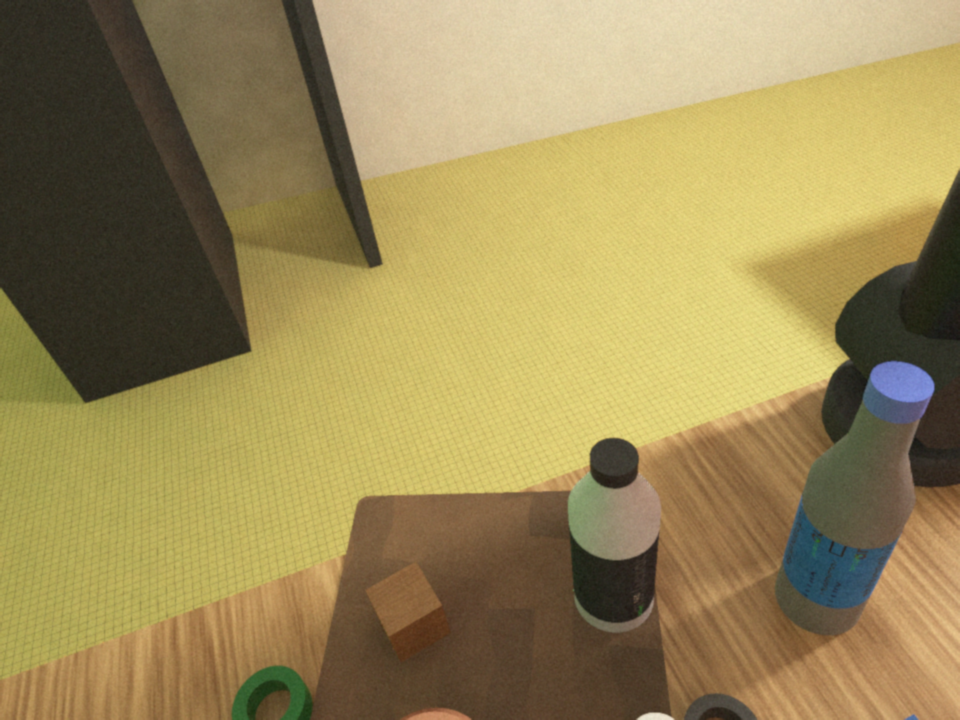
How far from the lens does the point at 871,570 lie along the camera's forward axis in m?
0.46

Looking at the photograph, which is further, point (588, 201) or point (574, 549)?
point (588, 201)

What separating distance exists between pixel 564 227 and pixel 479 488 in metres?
1.01

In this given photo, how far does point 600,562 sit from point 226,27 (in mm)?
2241

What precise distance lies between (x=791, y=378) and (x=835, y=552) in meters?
1.34

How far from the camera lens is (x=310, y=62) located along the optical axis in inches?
71.80

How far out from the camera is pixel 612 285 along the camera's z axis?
79.52 inches

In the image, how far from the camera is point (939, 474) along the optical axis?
581 millimetres

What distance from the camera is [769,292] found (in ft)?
6.29

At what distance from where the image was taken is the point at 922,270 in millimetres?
531

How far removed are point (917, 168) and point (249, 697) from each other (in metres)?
2.45

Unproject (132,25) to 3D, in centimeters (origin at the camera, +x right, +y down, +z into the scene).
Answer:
(-87.1, -83.8, 181.3)

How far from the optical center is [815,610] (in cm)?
50.4

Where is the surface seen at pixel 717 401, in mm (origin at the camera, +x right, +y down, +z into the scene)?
(547, 96, 1668)

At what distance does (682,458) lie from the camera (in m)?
0.65

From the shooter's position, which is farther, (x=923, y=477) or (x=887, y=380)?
(x=923, y=477)

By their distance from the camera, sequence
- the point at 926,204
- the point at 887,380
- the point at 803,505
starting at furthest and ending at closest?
the point at 926,204 → the point at 803,505 → the point at 887,380
